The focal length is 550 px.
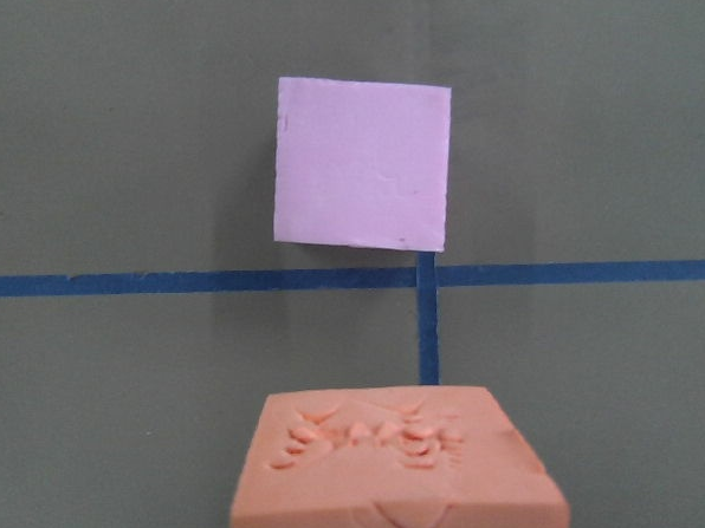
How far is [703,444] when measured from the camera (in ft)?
0.885

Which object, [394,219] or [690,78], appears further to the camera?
[690,78]

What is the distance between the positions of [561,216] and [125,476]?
0.240 metres

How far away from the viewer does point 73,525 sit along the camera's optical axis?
10.20 inches

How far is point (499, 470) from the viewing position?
0.110 metres

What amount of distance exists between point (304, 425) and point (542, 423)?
17.6 centimetres

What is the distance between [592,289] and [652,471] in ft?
0.312

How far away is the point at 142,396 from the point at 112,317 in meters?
0.040

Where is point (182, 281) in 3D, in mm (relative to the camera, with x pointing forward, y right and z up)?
(255, -79, -8)

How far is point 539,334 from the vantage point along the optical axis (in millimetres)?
264

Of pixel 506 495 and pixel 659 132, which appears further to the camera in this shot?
pixel 659 132

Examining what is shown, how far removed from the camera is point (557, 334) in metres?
0.264

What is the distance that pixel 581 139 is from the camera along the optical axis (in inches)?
10.23

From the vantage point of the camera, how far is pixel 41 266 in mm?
252

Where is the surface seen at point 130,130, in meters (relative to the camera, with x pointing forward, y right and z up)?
(0.250, -0.102, 0.061)

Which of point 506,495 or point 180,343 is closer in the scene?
point 506,495

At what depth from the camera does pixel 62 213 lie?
0.251 meters

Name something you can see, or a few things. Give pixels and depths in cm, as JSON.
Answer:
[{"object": "pink block", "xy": [362, 163], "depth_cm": 19.7}]
